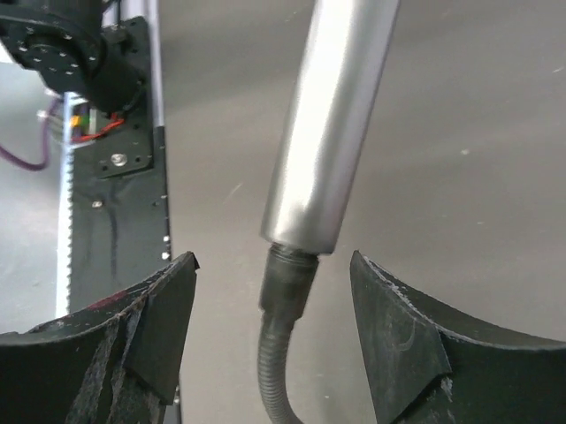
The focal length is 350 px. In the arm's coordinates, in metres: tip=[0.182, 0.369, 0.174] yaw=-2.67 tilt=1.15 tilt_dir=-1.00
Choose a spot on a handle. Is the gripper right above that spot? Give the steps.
Handle: at (332, 132)
Where the gripper would land: (274, 261)
Offset right in the image ≈ 0.028 m
Offset up in the image ≈ 0.044 m
Image right, in the arm's axes = (cos(yaw), sin(yaw)) = (cos(-2.67), sin(-2.67)) = (-0.891, -0.454)
Image up, in the arm's axes = (-sin(yaw), cos(yaw)) = (0.454, -0.891)
Move = offset right · image right + offset up · image up = 0.028 · (-0.891, -0.454) + 0.044 · (0.454, -0.891) = (-0.005, -0.052) m
Target = tip + move = (0.182, 0.369) + (-0.005, -0.052) = (0.177, 0.317) m
Length of the move = √((-0.005)² + (-0.052)²) = 0.052 m
Lined up (within 0.02 m)? 0.052 ≥ 0.02, so no
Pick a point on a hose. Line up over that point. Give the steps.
Hose: at (274, 380)
Where the gripper would land: (274, 261)
Offset right in the image ≈ -0.004 m
Offset up in the image ≈ -0.051 m
Image right, in the arm's axes = (cos(yaw), sin(yaw)) = (cos(-2.67), sin(-2.67)) = (-0.891, -0.454)
Image up, in the arm's axes = (-sin(yaw), cos(yaw)) = (0.454, -0.891)
Move = offset right · image right + offset up · image up = -0.004 · (-0.891, -0.454) + (-0.051) · (0.454, -0.891) = (-0.020, 0.047) m
Target = tip + move = (0.182, 0.369) + (-0.020, 0.047) = (0.162, 0.416) m
Length of the move = √((-0.020)² + 0.047²) = 0.051 m
Lined up before moving (within 0.02 m)? 0.051 ≥ 0.02, so no
